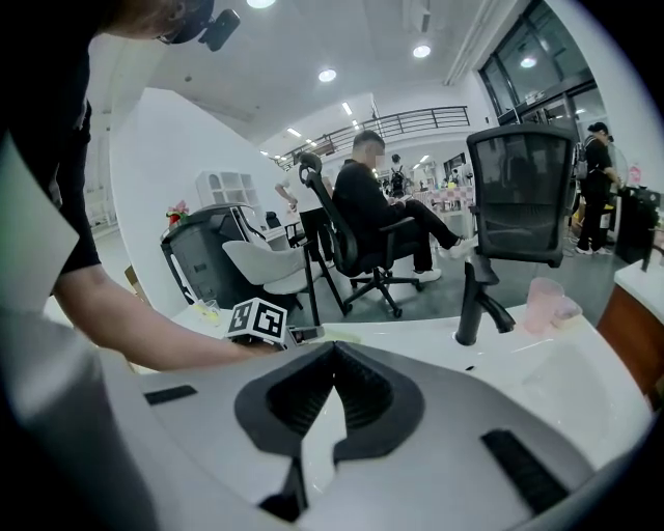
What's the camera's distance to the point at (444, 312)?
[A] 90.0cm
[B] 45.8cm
[A]
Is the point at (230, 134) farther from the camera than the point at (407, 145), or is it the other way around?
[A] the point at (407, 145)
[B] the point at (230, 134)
[A]
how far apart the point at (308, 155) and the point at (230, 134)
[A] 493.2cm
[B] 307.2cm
[B]
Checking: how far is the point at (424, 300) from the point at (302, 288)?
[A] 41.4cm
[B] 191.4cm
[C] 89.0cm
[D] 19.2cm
[C]
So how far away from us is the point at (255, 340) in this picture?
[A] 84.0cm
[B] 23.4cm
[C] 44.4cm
[B]
